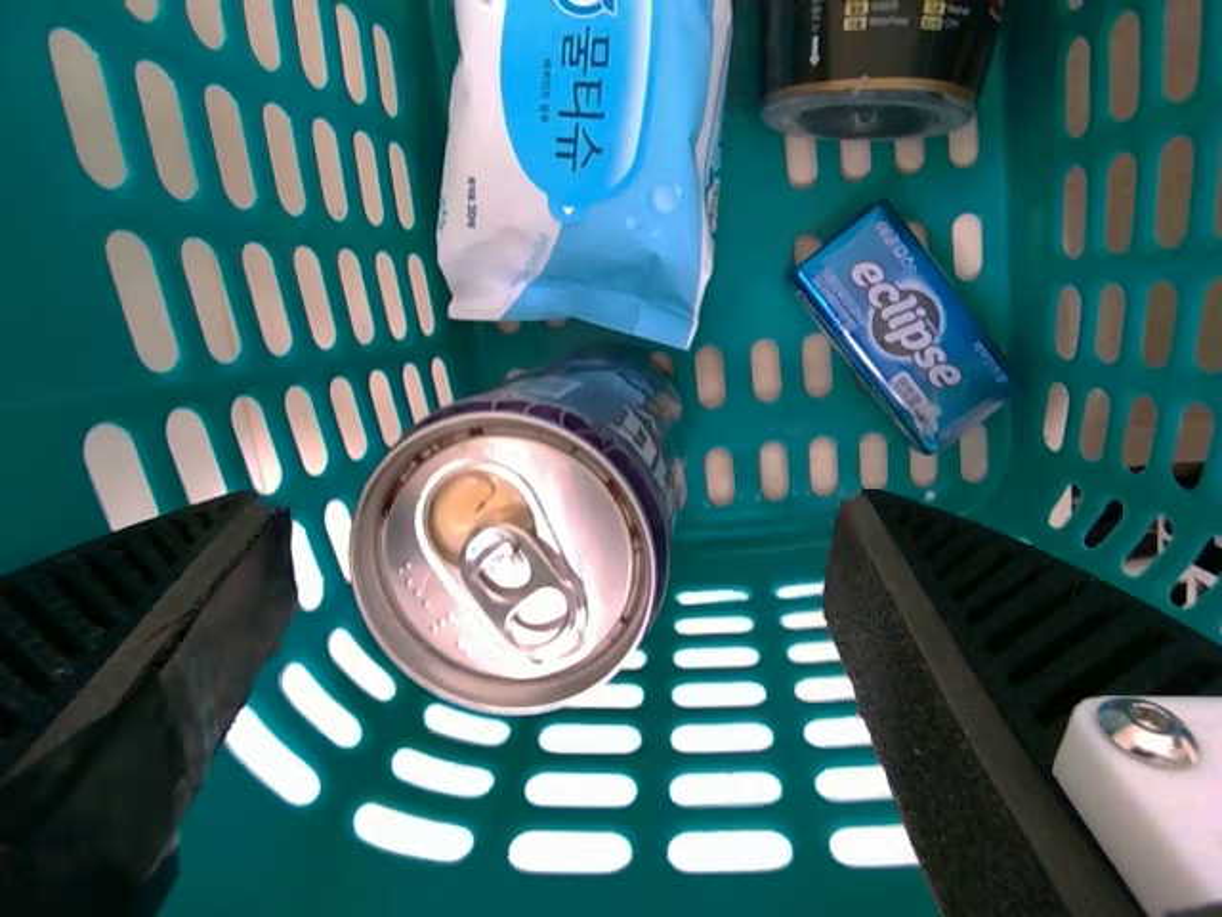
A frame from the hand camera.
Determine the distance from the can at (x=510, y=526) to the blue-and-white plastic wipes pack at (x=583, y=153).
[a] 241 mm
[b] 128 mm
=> [b]
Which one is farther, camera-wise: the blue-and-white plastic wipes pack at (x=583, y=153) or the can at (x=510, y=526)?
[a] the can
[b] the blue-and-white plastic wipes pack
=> [b]
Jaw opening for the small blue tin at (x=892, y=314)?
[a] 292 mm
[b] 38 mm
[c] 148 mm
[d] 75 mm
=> [b]
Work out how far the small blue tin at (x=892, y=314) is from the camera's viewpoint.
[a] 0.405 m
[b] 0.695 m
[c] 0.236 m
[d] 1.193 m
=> [c]
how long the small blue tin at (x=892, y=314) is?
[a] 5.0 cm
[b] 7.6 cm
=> [b]
